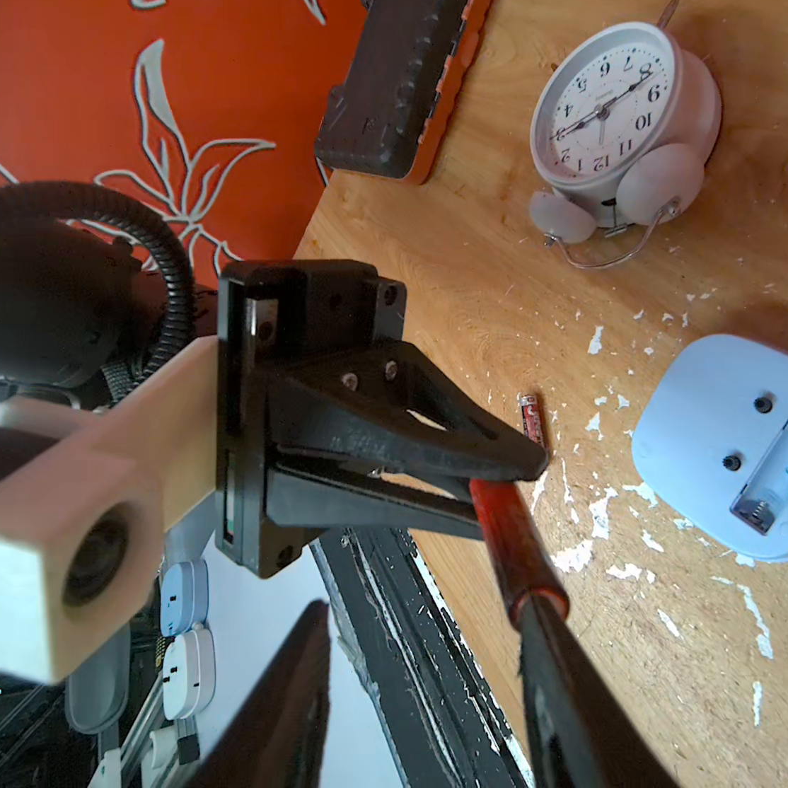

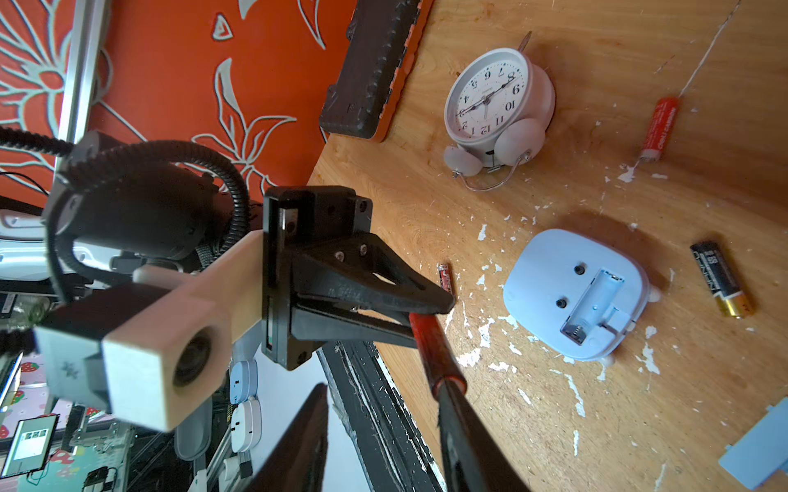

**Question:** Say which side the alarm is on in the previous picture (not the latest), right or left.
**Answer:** right

